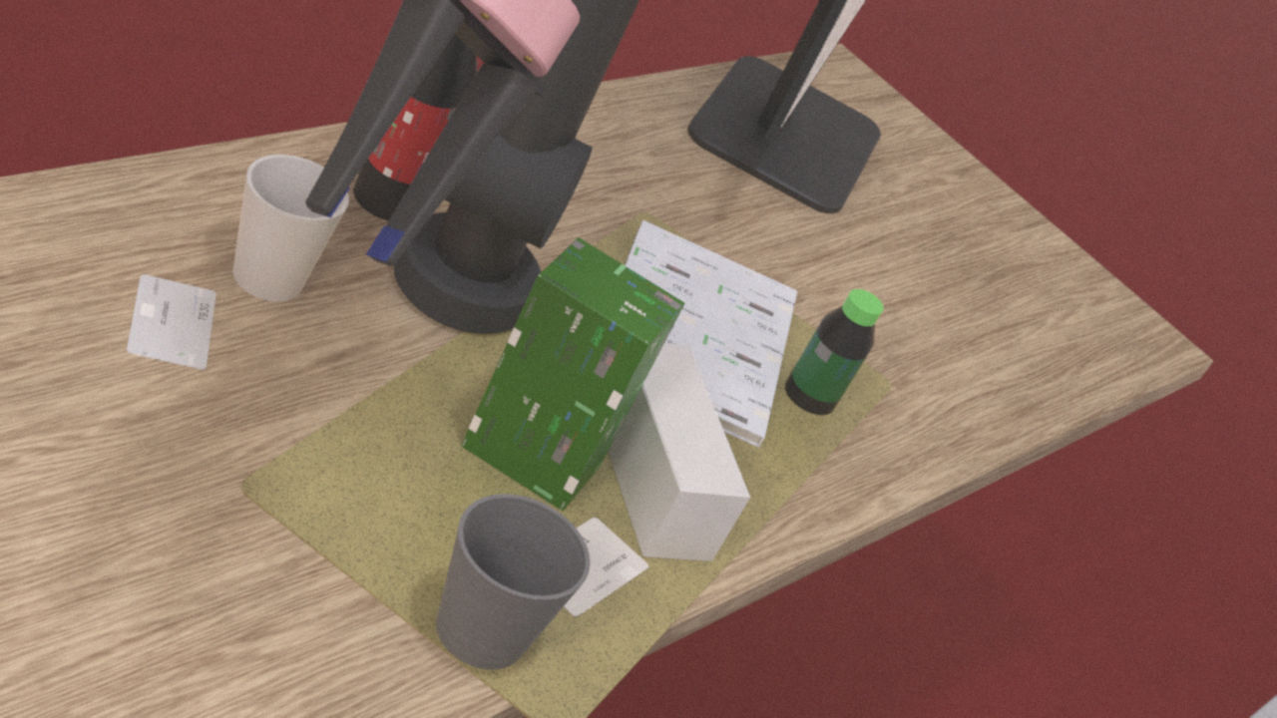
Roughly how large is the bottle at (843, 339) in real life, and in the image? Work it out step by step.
Actual span ≈ 11.1 cm
Endpoints: (802, 408), (871, 293)
Span in pixels = √((871 - 802)² + (408 - 293)²) = 134 px
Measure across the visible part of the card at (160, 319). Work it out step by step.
Actual span ≈ 5.3 cm
Endpoints: (134, 314), (210, 329)
Span in pixels = √((210 - 134)² + (329 - 314)²) = 77 px
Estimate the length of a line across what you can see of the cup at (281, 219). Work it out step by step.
Actual span ≈ 10.6 cm
Endpoints: (246, 290), (310, 161)
Span in pixels = √((310 - 246)² + (290 - 161)²) = 144 px
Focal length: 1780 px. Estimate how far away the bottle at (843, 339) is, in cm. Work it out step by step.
Distance from the camera = focal length · actual span / span in pixels = 1780 · 11.1 / 134 = 147.4 cm
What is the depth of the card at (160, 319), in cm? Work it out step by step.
Distance from the camera = focal length · actual span / span in pixels = 1780 · 5.3 / 77 = 122.5 cm
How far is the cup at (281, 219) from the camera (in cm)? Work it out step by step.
Distance from the camera = focal length · actual span / span in pixels = 1780 · 10.6 / 144 = 131.0 cm
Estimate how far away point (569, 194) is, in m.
1.341
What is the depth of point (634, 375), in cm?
117.9
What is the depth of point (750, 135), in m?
1.752
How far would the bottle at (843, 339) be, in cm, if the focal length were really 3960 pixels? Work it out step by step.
Distance from the camera = focal length · actual span / span in pixels = 3960 · 11.1 / 134 = 328.0 cm
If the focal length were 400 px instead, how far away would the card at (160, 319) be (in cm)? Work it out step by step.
Distance from the camera = focal length · actual span / span in pixels = 400 · 5.3 / 77 = 27.5 cm
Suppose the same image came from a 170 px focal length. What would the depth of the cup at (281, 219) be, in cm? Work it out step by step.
Distance from the camera = focal length · actual span / span in pixels = 170 · 10.6 / 144 = 12.5 cm
